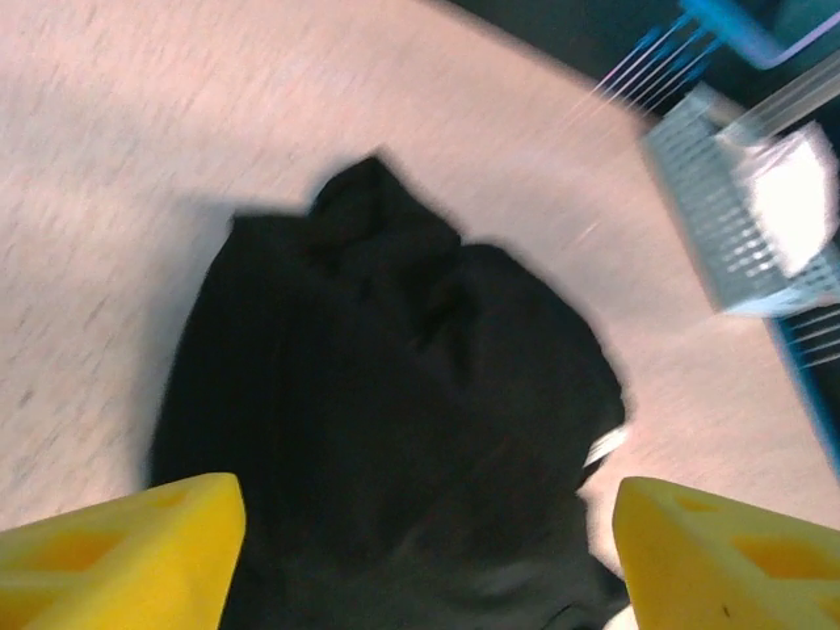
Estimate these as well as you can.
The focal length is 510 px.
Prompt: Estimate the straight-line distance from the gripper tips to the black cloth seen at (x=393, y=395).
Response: 10.1 centimetres

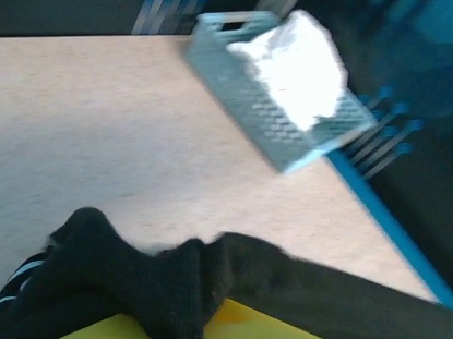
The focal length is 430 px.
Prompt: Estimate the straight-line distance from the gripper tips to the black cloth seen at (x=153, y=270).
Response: 2.0 centimetres

